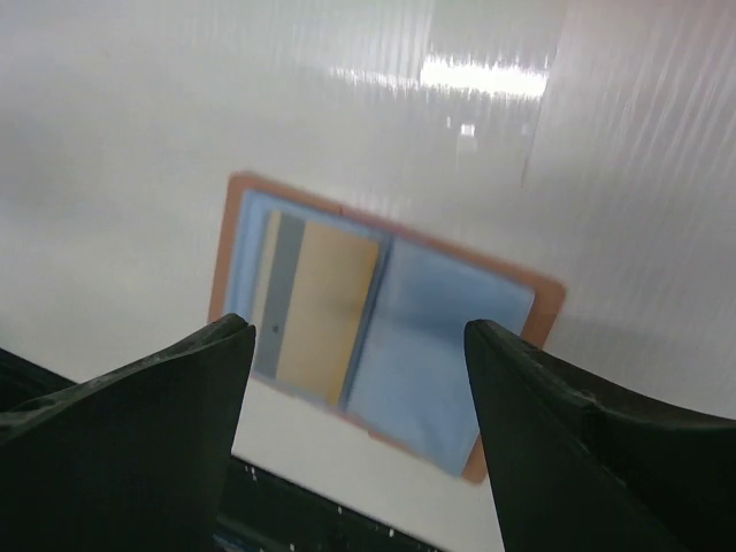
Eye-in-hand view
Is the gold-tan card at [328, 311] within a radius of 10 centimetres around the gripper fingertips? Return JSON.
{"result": true}

